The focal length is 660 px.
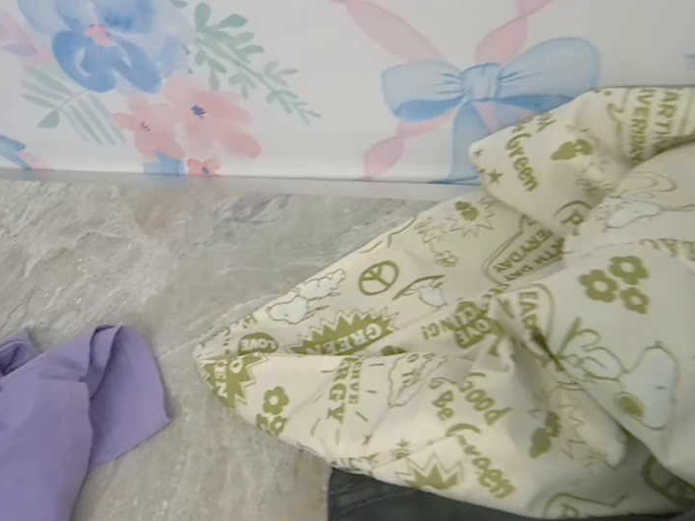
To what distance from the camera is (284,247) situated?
53.3 centimetres

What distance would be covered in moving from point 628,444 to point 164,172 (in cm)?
47.6

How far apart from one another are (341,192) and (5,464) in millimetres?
320

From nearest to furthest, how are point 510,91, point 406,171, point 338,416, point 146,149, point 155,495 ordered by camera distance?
1. point 338,416
2. point 155,495
3. point 510,91
4. point 406,171
5. point 146,149

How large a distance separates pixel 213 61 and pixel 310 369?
254 millimetres

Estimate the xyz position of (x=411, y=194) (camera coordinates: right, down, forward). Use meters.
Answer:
(0.045, -0.049, 0.543)

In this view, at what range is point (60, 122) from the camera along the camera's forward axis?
2.063ft

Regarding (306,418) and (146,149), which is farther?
(146,149)

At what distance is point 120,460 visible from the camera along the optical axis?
0.46m

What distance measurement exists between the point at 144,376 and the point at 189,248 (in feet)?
0.39

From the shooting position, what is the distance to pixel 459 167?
540 mm

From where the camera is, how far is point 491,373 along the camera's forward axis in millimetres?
315

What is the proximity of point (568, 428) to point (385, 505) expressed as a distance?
0.10 m

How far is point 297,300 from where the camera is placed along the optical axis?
49.4 centimetres

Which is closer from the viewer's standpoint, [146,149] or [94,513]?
[94,513]

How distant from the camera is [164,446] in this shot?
0.46 metres

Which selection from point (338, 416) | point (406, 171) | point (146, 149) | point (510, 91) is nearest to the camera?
point (338, 416)

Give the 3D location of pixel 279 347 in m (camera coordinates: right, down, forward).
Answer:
(-0.053, 0.059, 0.465)

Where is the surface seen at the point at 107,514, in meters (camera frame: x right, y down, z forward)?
(-0.170, 0.166, 0.434)

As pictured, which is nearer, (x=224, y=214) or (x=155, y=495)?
(x=155, y=495)

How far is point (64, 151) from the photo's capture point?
0.66 meters

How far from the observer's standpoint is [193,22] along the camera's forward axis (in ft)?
1.63

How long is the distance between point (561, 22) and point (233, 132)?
0.28m
